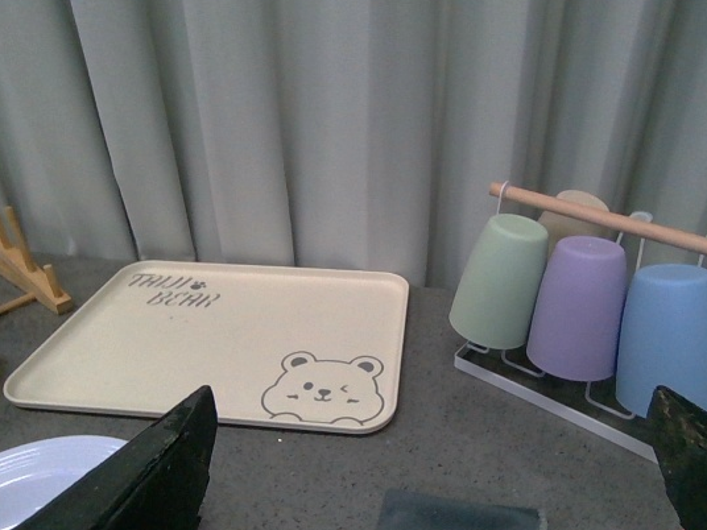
[request] Could you estimate how far the surface at (484, 153) is from the camera? Report lengths in cm.
[reply] 60.4
[request] Relative to the camera, is the surface at (562, 144) nearer than the surface at (400, 472)?
[reply] No.
[request] If I'm looking through this camera, how far away is the surface at (575, 102)? Report lengths in cm.
[reply] 59.3
[request] the depth at the surface at (516, 174)? Report lengths in cm.
[reply] 60.6
[request] Report the depth value at the surface at (612, 332). Report lengths in cm.
[reply] 40.7
